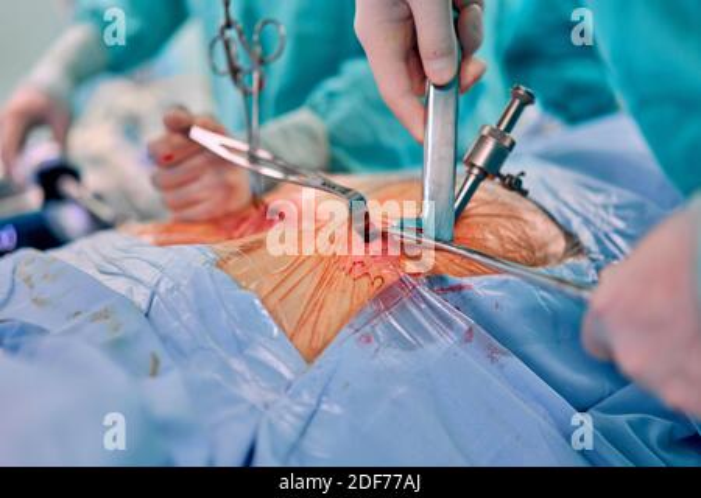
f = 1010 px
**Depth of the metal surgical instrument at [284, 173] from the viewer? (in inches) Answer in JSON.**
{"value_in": 32.4}

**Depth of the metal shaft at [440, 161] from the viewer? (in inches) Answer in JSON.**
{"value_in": 28.8}

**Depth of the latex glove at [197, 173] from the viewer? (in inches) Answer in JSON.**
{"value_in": 36.6}

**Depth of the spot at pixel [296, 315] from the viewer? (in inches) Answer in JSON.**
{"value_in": 28.0}

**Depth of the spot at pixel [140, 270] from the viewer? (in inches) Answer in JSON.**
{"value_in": 29.3}

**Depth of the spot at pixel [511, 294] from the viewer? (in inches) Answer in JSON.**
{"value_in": 29.3}

